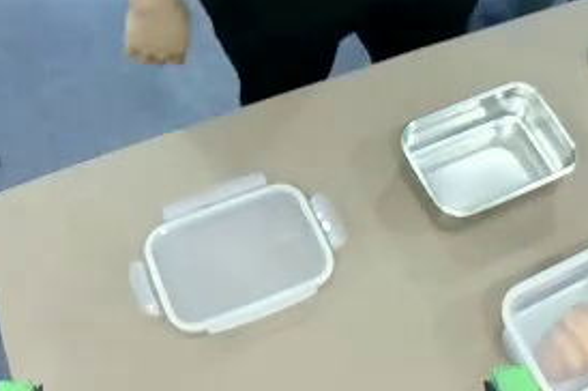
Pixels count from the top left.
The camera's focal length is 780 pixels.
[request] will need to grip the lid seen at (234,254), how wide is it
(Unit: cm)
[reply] 20.4 centimeters
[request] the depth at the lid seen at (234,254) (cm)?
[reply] 83.4 centimeters
